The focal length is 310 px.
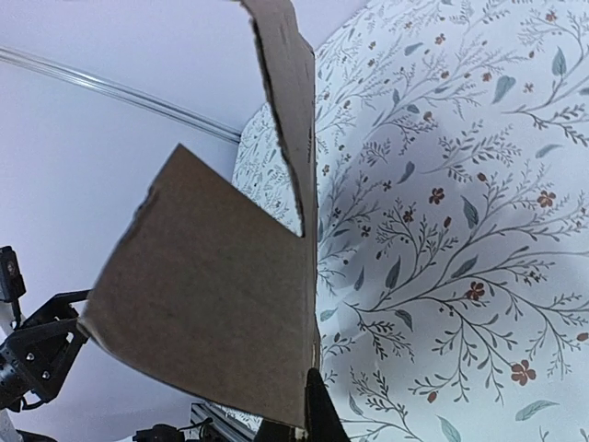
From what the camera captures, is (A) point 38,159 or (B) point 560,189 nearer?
(B) point 560,189

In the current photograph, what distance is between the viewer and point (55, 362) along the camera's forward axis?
0.20 metres

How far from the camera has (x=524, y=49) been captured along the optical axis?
20.7 cm

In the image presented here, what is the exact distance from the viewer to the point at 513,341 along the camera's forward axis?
17.1 cm

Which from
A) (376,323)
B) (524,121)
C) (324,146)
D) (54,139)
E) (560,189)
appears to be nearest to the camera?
(560,189)

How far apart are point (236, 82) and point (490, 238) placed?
0.68 m

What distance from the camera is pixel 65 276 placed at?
0.54 meters

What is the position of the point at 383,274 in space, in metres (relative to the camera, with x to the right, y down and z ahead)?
(0.086, 0.054, 0.297)

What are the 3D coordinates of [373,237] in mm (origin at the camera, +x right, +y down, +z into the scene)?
(82, 19, 325)

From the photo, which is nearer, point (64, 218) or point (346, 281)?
point (346, 281)

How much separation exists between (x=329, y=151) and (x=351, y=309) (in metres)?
0.23

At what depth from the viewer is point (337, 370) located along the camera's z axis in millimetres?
307

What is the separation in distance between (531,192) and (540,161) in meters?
0.03

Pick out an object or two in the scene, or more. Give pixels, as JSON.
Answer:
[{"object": "paper box", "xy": [213, 304]}]

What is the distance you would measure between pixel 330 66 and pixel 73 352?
562 mm

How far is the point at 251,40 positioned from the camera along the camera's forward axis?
23.38 inches

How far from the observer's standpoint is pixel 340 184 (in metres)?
0.40

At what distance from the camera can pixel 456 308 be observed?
8.66 inches
